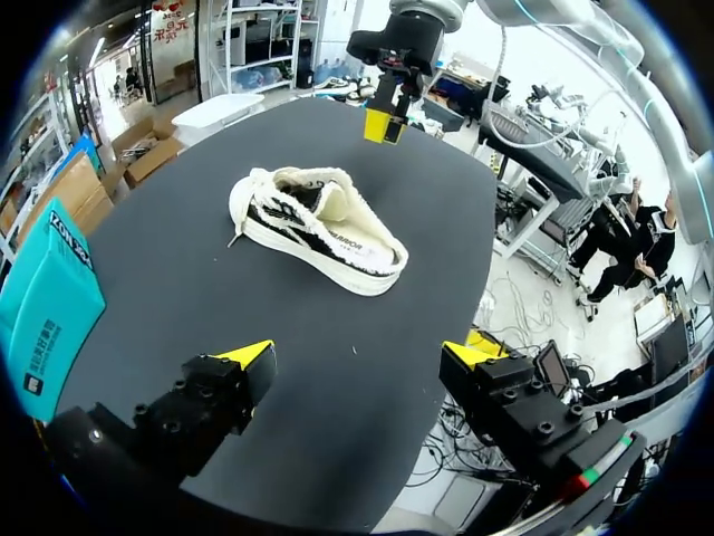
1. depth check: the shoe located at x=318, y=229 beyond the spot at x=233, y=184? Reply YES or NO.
NO
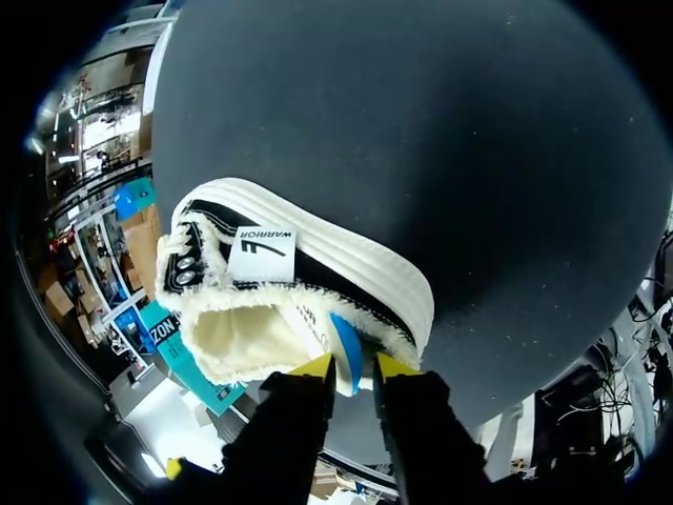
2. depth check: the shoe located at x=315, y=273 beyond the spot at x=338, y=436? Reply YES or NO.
NO
